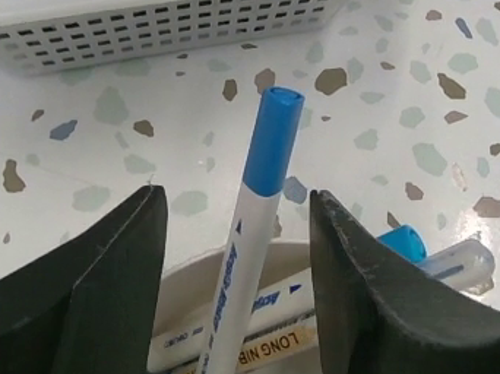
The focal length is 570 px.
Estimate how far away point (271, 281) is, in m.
0.194
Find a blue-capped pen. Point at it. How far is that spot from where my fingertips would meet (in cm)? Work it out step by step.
Where the fingertips would meet: pixel (236, 202), depth ≈ 14.8 cm
Blue-capped pen: pixel (271, 145), depth ≈ 16.3 cm
Forward = object depth - fingertip depth = 16.3 - 14.8 = 1.5 cm
Right of the fingertips ≈ 0.9 cm
Down from the fingertips ≈ -1.4 cm
Total distance = sqrt(forward^2 + right^2 + down^2) = sqrt(1.5^2 + 0.9^2 + (-1.4)^2) = 2.2 cm
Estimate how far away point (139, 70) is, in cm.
32.5
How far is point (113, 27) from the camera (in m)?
0.273
